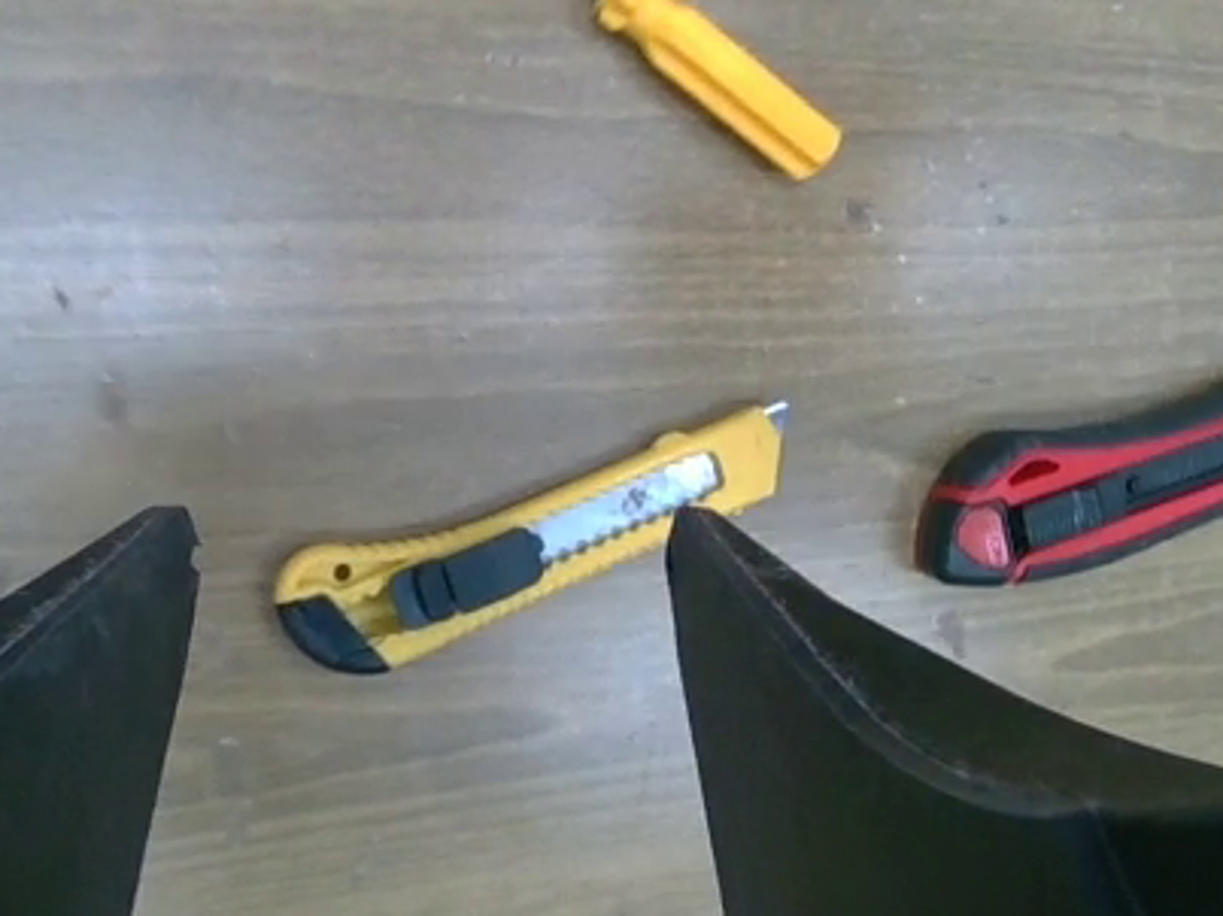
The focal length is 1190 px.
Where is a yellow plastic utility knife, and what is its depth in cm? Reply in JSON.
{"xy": [368, 605], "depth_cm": 27.1}
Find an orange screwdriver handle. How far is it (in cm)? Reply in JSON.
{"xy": [681, 37], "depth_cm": 28.2}
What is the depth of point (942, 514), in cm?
30.9
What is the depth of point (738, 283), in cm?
30.3
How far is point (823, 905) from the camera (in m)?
0.09
